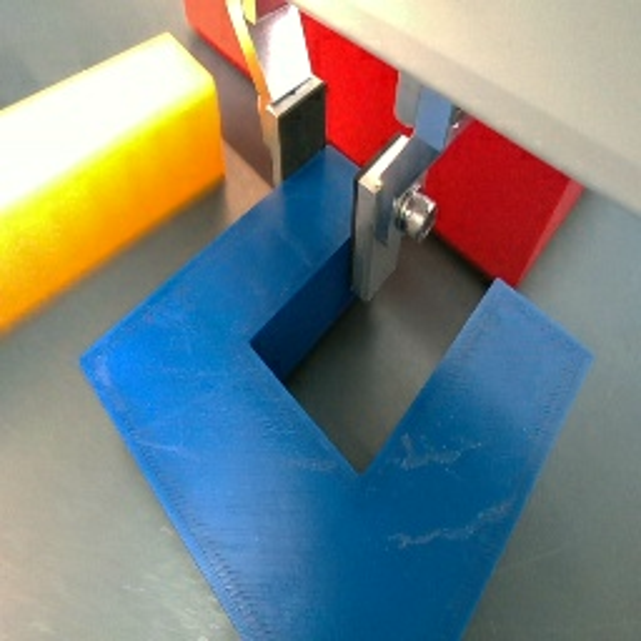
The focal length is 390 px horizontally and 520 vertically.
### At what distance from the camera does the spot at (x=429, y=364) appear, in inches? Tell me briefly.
I'd say 5.8 inches.

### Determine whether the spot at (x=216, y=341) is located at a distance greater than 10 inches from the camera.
no

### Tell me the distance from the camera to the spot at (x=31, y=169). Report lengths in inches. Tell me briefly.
That's 5.3 inches.

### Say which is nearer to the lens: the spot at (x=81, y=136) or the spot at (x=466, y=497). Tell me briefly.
The nearer one is the spot at (x=466, y=497).

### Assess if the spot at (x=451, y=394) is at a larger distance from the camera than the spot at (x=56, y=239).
no

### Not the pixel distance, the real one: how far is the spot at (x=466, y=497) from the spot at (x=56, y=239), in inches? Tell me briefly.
Around 6.1 inches, point to point.

